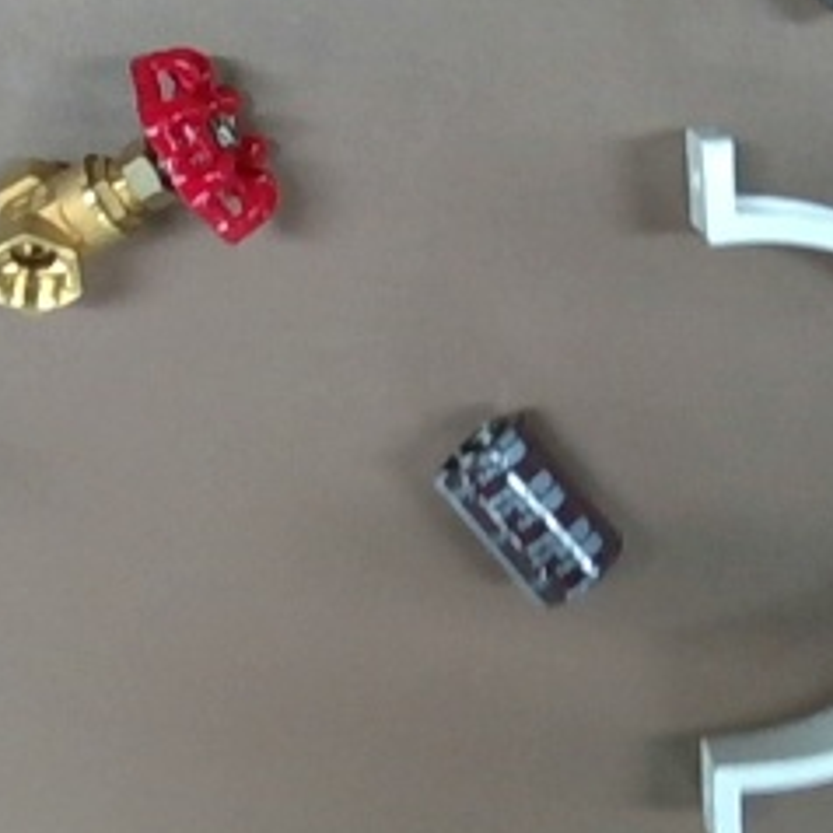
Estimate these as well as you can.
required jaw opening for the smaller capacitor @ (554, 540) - 0.03 meters
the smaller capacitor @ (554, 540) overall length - 0.05 meters
